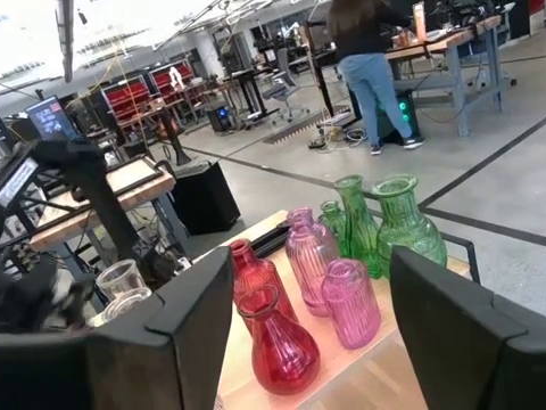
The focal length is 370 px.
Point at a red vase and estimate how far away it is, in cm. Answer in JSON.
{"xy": [255, 271], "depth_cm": 40.2}
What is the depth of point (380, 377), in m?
0.511
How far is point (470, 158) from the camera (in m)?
2.842
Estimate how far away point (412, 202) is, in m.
0.383
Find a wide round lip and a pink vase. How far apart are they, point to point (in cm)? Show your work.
Wide round lip: pixel (398, 182), depth: about 39.1 cm
Pink vase: pixel (348, 294), depth: about 36.4 cm
Difference across the image: about 12.6 cm
Depth difference = 39.1 - 36.4 = 2.7 cm
Straight-line distance = sqrt(difference across the image^2 + depth difference^2) = sqrt(12.6^2 + 2.7^2) = 12.9 cm
